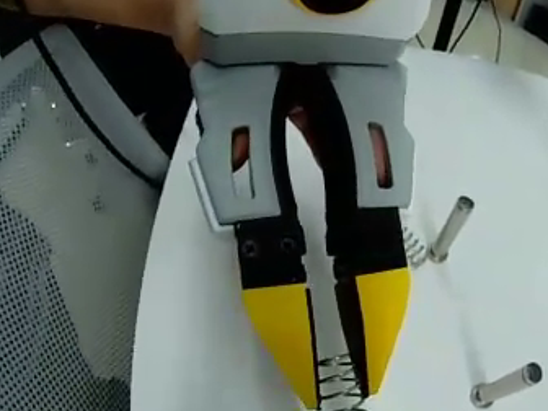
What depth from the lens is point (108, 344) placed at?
0.683 feet

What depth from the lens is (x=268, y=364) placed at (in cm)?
18.6

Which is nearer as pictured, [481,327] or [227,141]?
[227,141]

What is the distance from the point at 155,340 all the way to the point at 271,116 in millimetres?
158

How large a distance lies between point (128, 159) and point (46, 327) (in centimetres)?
15.0

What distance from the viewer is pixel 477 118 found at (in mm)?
361

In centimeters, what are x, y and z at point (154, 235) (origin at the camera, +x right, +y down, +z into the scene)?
(-9.4, 2.0, 25.8)

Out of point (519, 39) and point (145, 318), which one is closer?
point (145, 318)

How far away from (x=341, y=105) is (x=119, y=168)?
8.27 inches

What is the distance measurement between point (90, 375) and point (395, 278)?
20.1 cm

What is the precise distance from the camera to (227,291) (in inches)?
8.71

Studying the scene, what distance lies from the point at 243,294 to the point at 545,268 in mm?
254

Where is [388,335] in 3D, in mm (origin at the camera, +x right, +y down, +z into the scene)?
(39, 44, 108)

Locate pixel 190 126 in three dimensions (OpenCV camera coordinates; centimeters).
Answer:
(-8.9, -8.5, 35.2)

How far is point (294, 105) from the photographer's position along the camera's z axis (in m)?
0.151

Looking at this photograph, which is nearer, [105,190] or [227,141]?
[227,141]

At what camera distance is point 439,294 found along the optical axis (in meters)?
0.209

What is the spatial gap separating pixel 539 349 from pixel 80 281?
0.322 m

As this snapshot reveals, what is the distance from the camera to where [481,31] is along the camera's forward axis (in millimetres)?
3006

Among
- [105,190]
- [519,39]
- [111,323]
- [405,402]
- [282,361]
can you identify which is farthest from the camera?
[519,39]

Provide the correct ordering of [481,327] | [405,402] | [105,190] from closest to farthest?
[405,402] < [481,327] < [105,190]

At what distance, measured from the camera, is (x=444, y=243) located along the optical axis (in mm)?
215

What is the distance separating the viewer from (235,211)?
11.2 centimetres
